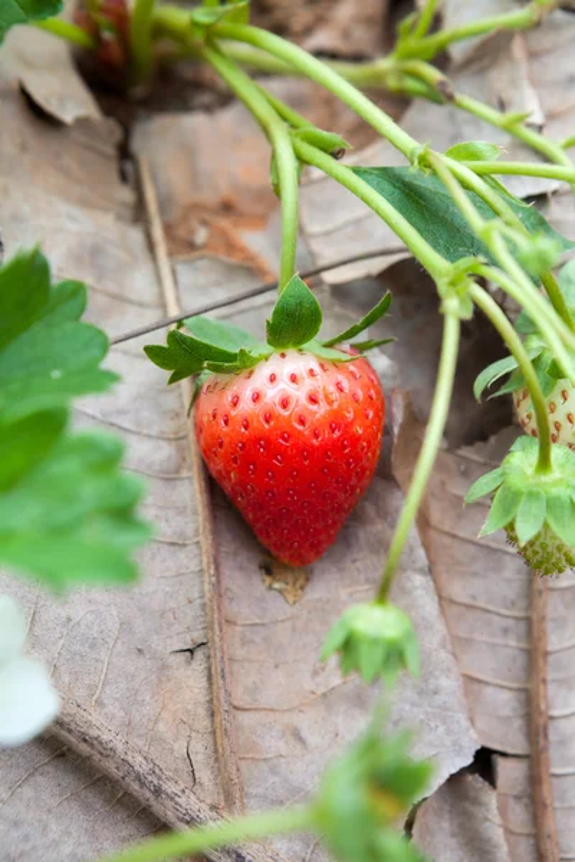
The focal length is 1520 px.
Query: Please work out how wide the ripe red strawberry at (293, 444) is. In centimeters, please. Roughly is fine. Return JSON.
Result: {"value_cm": 3}
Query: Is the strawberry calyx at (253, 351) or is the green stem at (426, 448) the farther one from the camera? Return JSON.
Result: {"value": "strawberry calyx"}
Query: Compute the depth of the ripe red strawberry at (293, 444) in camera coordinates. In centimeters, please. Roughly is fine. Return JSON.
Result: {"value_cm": 25}
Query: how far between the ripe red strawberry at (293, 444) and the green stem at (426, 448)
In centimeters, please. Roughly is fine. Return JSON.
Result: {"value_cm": 4}
